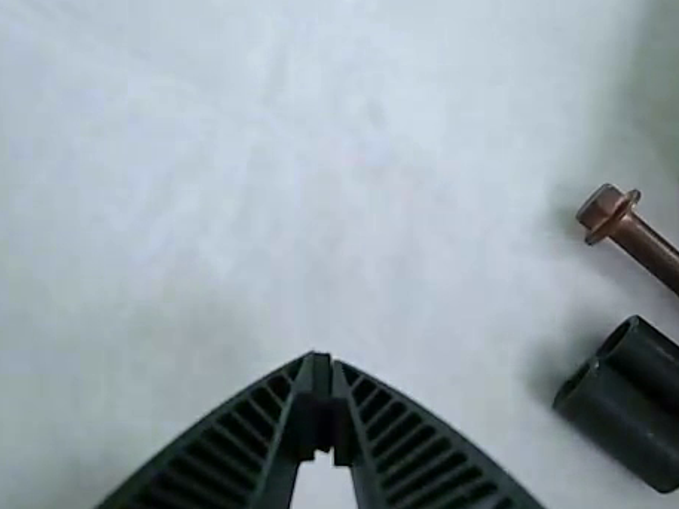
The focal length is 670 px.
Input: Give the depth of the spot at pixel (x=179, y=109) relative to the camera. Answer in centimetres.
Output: 20.0
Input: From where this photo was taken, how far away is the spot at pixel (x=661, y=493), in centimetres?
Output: 15.9
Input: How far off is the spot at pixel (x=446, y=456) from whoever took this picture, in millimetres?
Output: 98
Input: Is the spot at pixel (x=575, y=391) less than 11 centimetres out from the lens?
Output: no
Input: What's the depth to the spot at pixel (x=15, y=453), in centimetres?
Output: 15.4
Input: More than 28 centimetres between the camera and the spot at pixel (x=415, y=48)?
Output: no
